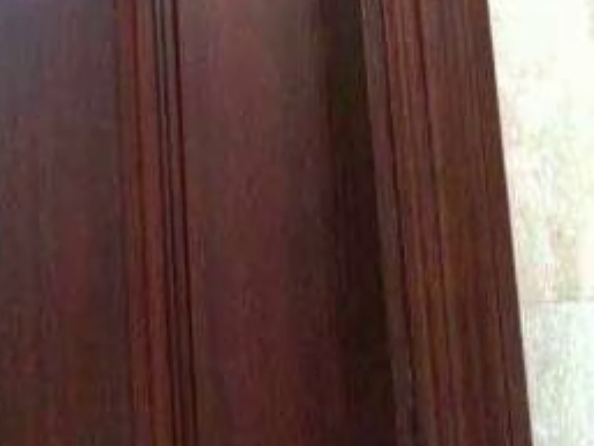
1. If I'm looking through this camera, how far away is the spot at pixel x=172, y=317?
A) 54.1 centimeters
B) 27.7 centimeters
A) 54.1 centimeters
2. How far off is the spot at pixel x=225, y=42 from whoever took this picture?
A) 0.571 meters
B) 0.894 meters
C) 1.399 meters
A) 0.571 meters
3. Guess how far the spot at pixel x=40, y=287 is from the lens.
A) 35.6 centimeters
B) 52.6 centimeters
B) 52.6 centimeters
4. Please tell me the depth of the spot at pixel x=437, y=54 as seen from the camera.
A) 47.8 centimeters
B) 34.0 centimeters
A) 47.8 centimeters
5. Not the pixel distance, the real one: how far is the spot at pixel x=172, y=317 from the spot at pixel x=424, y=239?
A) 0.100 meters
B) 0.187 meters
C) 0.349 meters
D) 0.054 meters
B) 0.187 meters
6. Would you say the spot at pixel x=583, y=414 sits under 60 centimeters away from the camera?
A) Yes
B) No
A) Yes
